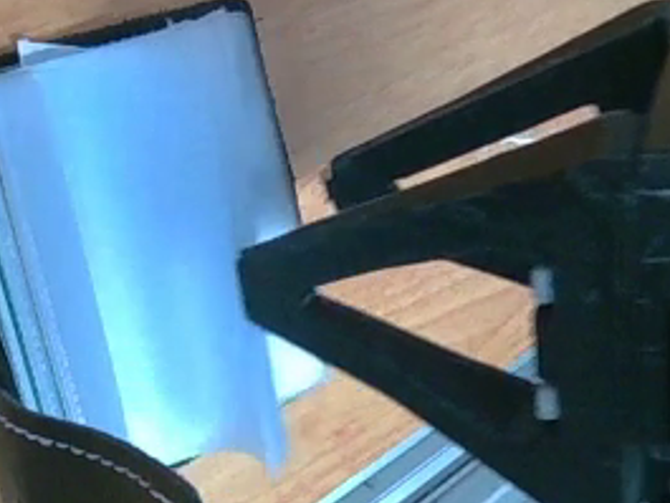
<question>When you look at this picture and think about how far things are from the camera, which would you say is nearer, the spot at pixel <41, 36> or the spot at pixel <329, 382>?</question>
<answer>the spot at pixel <41, 36></answer>
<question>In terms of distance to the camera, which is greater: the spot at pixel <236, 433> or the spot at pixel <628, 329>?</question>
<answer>the spot at pixel <236, 433></answer>
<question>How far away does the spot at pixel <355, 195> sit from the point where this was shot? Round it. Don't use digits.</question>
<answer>nine inches</answer>
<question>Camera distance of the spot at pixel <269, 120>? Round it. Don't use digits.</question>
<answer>ten inches</answer>
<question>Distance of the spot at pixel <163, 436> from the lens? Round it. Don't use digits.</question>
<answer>nine inches</answer>
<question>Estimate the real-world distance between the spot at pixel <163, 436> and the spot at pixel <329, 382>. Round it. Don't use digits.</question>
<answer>three inches</answer>
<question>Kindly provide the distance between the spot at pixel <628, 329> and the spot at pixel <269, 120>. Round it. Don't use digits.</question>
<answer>five inches</answer>
